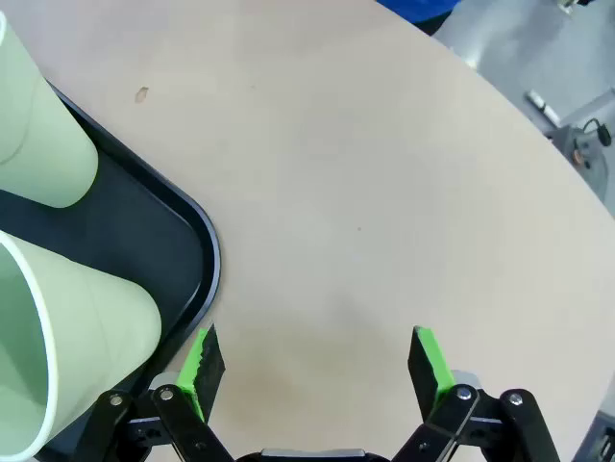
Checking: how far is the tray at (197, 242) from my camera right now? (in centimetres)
Estimated at 24 cm.

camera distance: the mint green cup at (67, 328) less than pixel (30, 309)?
Yes

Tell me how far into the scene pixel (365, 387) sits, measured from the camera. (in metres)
That's 0.25 m.

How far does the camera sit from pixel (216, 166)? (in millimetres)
Looks like 258 mm.

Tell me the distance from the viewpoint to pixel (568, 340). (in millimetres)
The camera is 278 mm from pixel (568, 340).

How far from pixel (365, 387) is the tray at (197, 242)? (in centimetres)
approx 17 cm

